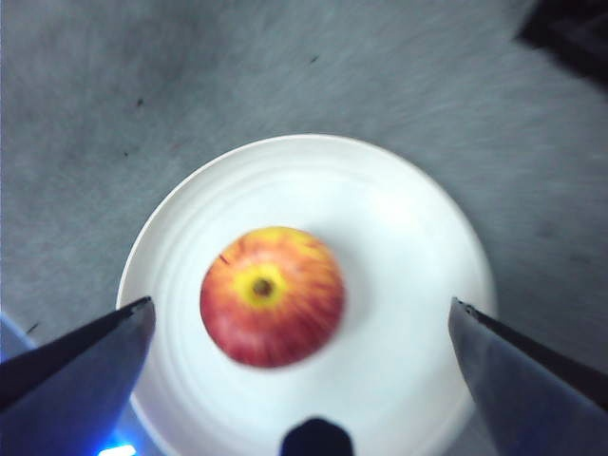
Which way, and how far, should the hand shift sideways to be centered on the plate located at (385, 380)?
41 millimeters right
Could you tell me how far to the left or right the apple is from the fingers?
17 millimeters left
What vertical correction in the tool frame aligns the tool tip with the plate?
94 millimeters down
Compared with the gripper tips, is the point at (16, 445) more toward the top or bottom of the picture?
bottom
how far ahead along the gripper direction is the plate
77 millimeters
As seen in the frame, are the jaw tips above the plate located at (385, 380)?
yes
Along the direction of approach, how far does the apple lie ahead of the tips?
51 millimeters
